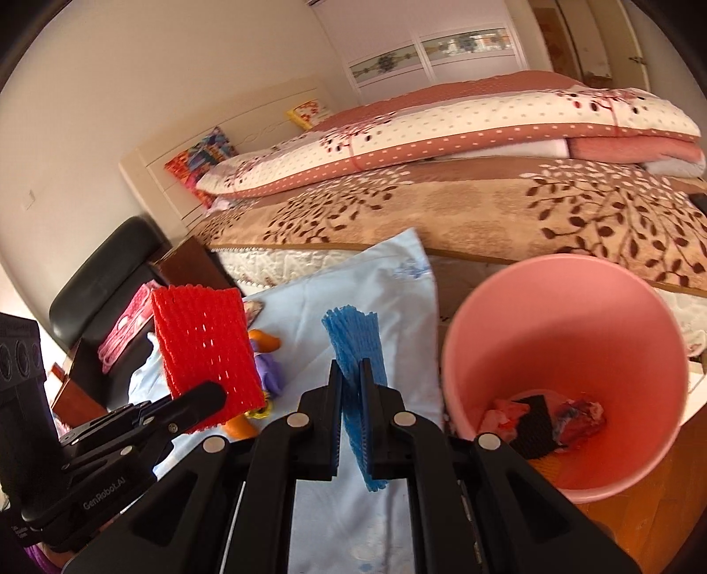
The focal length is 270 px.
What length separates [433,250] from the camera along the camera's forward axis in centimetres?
38.3

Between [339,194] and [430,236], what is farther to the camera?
[339,194]

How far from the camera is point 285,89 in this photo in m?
1.59

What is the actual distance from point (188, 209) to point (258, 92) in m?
1.02

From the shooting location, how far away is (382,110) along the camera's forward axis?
48.83 inches

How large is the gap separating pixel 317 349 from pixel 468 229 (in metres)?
0.26

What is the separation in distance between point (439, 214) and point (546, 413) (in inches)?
13.27

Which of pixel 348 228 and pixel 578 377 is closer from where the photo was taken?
pixel 578 377

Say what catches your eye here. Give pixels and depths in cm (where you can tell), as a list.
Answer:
- black chair [102, 273]
- pink bin [570, 291]: 21.8 cm
- red foam net [201, 349]
- blue foam net sleeve [356, 349]

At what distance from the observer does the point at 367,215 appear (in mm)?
482

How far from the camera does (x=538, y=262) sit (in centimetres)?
21.8

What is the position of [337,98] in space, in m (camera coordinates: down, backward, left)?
(-1.885, -2.039, 0.131)

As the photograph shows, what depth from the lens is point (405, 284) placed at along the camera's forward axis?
32.8 centimetres

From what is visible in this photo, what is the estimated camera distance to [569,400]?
0.876 feet

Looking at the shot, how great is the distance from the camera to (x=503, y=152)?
1.400 feet

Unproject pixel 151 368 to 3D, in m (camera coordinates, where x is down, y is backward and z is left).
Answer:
(0.128, -0.400, 0.375)

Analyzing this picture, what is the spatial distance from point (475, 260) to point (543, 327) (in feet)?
0.47

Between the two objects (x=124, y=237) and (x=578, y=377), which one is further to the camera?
(x=124, y=237)
